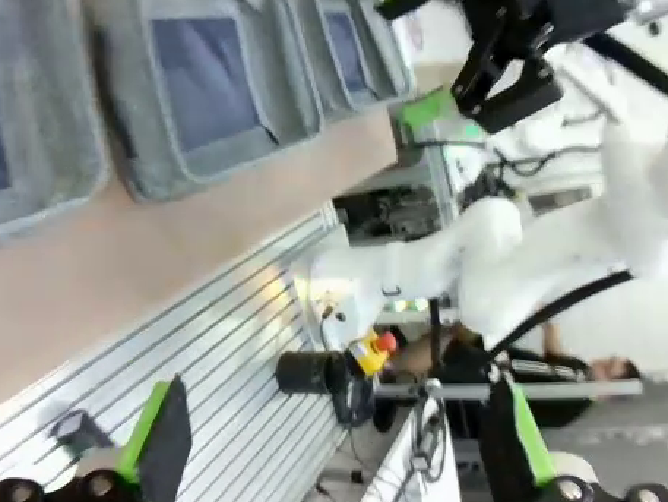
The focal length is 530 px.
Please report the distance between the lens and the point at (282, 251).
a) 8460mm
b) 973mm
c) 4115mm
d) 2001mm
b
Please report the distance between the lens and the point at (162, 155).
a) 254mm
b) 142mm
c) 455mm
c
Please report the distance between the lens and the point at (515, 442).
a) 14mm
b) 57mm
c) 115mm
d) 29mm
c
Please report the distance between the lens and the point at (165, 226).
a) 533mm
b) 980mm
a
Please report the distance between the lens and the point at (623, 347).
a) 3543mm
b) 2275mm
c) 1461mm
a
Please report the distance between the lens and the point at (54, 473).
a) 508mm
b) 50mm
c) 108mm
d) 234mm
a
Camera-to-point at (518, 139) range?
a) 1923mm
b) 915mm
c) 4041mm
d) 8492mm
a
